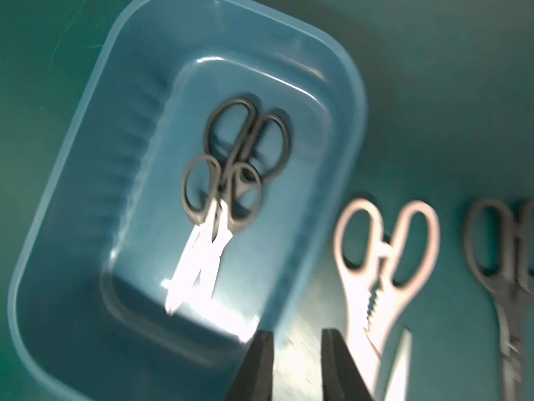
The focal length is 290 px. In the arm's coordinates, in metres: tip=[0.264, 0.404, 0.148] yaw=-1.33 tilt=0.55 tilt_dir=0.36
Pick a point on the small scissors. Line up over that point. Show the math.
Small scissors: at (368, 325)
Where the gripper would land: (293, 290)
Gap right in the image ~ 0.056 m
Gap up in the image ~ -0.036 m
Image right, in the arm's axes = (cos(yaw), sin(yaw)) = (cos(-1.33), sin(-1.33)) = (0.238, -0.971)
Image up, in the arm's axes = (-sin(yaw), cos(yaw)) = (0.971, 0.238)
Move = gap right * image right + gap up * image up = 0.056 * (0.238, -0.971) + (-0.036) * (0.971, 0.238) = (-0.022, -0.063) m
New position = tip + move = (0.264, 0.404) + (-0.022, -0.063) = (0.242, 0.341) m
Distance to move = sqrt((-0.022)**2 + (-0.063)**2) = 0.067 m
Lined up before moving (within 0.02 m)? 0.067 >= 0.02, so no
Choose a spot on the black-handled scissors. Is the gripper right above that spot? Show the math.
Black-handled scissors: at (236, 177)
Where the gripper would land: (293, 290)
Gap right in the image ~ -0.046 m
Gap up in the image ~ 0.070 m
Image right, in the arm's axes = (cos(yaw), sin(yaw)) = (cos(-1.33), sin(-1.33)) = (0.238, -0.971)
Image up, in the arm's axes = (-sin(yaw), cos(yaw)) = (0.971, 0.238)
Move = gap right * image right + gap up * image up = -0.046 * (0.238, -0.971) + 0.070 * (0.971, 0.238) = (0.057, 0.061) m
New position = tip + move = (0.264, 0.404) + (0.057, 0.061) = (0.321, 0.465) m
Distance to move = sqrt(0.057**2 + 0.061**2) = 0.083 m
Lined up (within 0.02 m)? 0.083 >= 0.02, so no
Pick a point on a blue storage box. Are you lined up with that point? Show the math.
Blue storage box: at (196, 46)
Where the gripper would land: (293, 290)
Gap right in the image ~ -0.075 m
Gap up in the image ~ 0.163 m
Image right, in the arm's axes = (cos(yaw), sin(yaw)) = (cos(-1.33), sin(-1.33)) = (0.238, -0.971)
Image up, in the arm's axes = (-sin(yaw), cos(yaw)) = (0.971, 0.238)
Move = gap right * image right + gap up * image up = -0.075 * (0.238, -0.971) + 0.163 * (0.971, 0.238) = (0.140, 0.112) m
New position = tip + move = (0.264, 0.404) + (0.140, 0.112) = (0.404, 0.516) m
Distance to move = sqrt(0.140**2 + 0.112**2) = 0.179 m
Lined up (within 0.02 m)? 0.179 >= 0.02, so no
